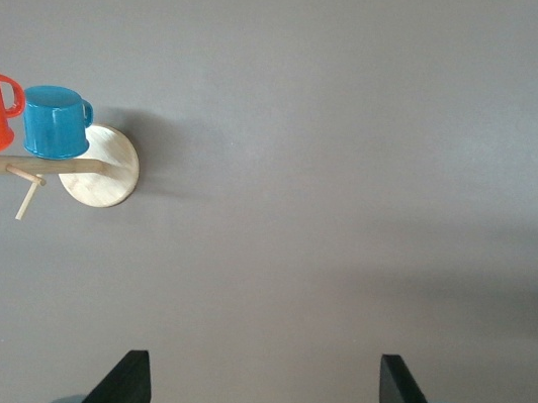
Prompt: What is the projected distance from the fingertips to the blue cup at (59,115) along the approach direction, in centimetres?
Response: About 31.5 centimetres

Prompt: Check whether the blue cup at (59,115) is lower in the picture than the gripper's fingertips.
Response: No

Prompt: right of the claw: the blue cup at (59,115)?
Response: No

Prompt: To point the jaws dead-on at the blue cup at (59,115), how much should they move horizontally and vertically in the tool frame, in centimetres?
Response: Left by 26.6 centimetres, up by 17.0 centimetres

